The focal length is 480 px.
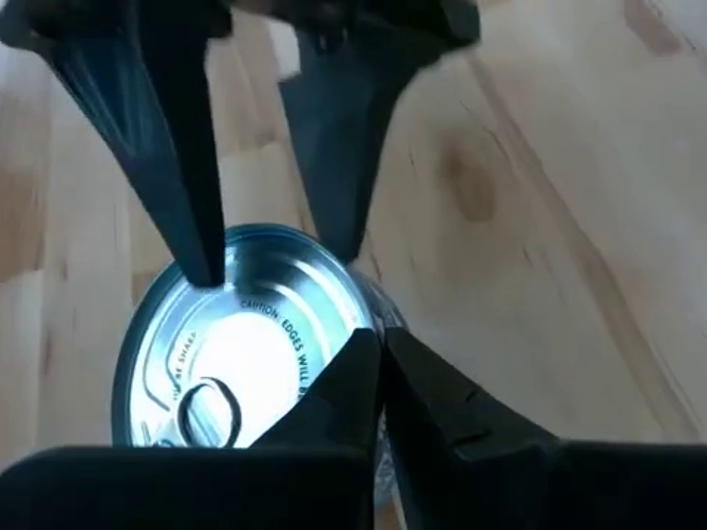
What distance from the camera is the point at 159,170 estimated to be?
0.112m

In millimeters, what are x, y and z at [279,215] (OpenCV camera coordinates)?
(-33, -22, 209)

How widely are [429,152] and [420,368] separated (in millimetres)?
147

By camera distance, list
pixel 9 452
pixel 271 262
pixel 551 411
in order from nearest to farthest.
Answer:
pixel 271 262 → pixel 551 411 → pixel 9 452

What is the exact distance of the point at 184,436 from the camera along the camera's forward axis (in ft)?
0.406

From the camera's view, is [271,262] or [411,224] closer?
[271,262]

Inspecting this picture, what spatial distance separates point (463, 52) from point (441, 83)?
2.1 centimetres

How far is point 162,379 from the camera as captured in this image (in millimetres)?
133

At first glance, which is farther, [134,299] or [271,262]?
[134,299]

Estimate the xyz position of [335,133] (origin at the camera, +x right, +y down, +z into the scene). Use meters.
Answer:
(-0.006, -0.045, 0.162)

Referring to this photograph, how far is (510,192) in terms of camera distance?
0.646ft

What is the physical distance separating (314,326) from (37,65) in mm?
276

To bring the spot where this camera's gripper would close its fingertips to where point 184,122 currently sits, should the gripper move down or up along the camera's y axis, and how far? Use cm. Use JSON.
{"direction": "up", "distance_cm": 5.2}

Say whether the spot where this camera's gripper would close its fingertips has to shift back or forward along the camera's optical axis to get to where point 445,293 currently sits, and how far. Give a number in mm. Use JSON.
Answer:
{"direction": "forward", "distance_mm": 73}

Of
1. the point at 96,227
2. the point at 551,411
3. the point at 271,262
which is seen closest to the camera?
the point at 271,262

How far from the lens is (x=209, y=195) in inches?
4.53

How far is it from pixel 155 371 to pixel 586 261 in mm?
154

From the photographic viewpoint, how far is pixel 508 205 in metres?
0.194

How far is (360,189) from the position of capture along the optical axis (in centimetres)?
15.8

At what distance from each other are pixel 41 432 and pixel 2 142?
6.73 inches

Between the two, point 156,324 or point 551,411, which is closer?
point 156,324

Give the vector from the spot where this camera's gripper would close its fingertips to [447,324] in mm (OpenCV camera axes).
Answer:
(28, 2, 68)

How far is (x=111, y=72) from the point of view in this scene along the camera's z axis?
0.109 meters

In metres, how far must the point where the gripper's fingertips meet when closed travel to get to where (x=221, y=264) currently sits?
0.046

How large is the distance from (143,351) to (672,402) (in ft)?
0.545

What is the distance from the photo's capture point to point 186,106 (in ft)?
0.352

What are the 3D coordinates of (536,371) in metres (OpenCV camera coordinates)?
(0.063, 0.037, 0.166)
